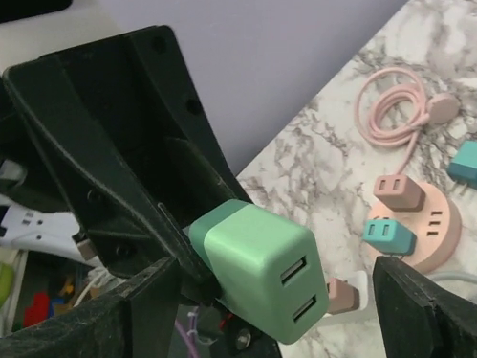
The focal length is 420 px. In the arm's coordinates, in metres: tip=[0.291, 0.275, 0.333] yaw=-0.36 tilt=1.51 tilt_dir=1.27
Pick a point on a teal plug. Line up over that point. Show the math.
Teal plug: at (256, 249)
Going straight down, the gripper lands at: (278, 262)
Error right in the image ≈ 0.007 m, ignoring height (the point only appears left of the landing spot because of the viewpoint)
Error up in the image ≈ -0.006 m, ignoring height (the point only appears above the landing spot because of the viewpoint)
Image right, in the arm's axes = (cos(yaw), sin(yaw)) = (cos(-0.36), sin(-0.36)) = (0.936, -0.352)
Image up, in the arm's axes = (-sin(yaw), cos(yaw)) = (0.352, 0.936)
Move = error right * image right + error up * image up = 0.007 * (0.936, -0.352) + (-0.006) * (0.352, 0.936) = (0.004, -0.008) m
Goal = tip + move = (0.291, 0.275) + (0.004, -0.008) = (0.295, 0.267) m
Distance to move = sqrt(0.004^2 + (-0.008)^2) = 0.009 m
Lined up before moving (within 0.02 m)? 0.009 < 0.02, so yes
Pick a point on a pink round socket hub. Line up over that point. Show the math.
Pink round socket hub: at (430, 220)
Going straight down, the gripper lands at: (278, 262)
Error right in the image ≈ -0.037 m, ignoring height (the point only appears right of the landing spot because of the viewpoint)
Error up in the image ≈ 0.180 m
Image right, in the arm's axes = (cos(yaw), sin(yaw)) = (cos(-0.36), sin(-0.36)) = (0.936, -0.352)
Image up, in the arm's axes = (-sin(yaw), cos(yaw)) = (0.352, 0.936)
Move = error right * image right + error up * image up = -0.037 * (0.936, -0.352) + 0.180 * (0.352, 0.936) = (0.029, 0.182) m
Goal = tip + move = (0.291, 0.275) + (0.029, 0.182) = (0.320, 0.457) m
Distance to move = sqrt(0.029^2 + 0.182^2) = 0.184 m
Lined up before moving (within 0.02 m)? 0.184 >= 0.02, so no
